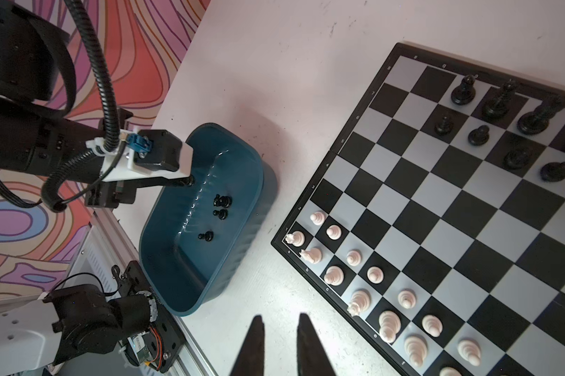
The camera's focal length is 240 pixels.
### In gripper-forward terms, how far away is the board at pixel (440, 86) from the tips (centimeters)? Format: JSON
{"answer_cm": 21.4}

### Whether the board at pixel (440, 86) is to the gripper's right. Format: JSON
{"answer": true}

